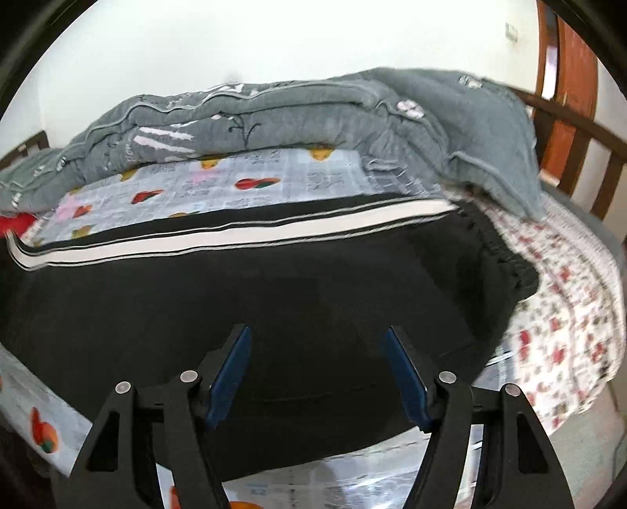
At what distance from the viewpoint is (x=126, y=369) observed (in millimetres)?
131

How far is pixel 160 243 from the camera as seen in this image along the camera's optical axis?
23.0 centimetres

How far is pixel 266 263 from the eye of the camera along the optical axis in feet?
0.709

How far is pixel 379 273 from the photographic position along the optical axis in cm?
21.2

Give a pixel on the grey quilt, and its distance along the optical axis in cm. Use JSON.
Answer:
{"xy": [314, 114], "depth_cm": 41.9}

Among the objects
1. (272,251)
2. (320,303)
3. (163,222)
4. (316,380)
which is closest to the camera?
(316,380)

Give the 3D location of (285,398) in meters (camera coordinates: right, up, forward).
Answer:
(-0.021, -0.084, 0.138)

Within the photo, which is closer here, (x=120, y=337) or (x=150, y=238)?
(x=120, y=337)

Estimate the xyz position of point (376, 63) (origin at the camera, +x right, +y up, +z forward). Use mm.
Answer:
(183, 648, 552)

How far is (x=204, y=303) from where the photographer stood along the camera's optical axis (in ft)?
0.594

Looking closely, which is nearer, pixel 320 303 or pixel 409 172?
pixel 320 303

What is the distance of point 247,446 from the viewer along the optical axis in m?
0.112

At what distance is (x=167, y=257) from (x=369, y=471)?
261mm

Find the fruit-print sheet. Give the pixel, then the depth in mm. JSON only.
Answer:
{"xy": [235, 184], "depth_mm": 408}

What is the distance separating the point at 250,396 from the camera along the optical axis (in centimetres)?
13.6

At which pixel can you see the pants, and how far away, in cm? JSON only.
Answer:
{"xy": [274, 282], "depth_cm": 20.2}

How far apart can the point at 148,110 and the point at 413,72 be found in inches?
27.89

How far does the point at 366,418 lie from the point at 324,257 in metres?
0.143

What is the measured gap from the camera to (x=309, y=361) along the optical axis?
0.515ft

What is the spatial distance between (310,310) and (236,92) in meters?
0.510
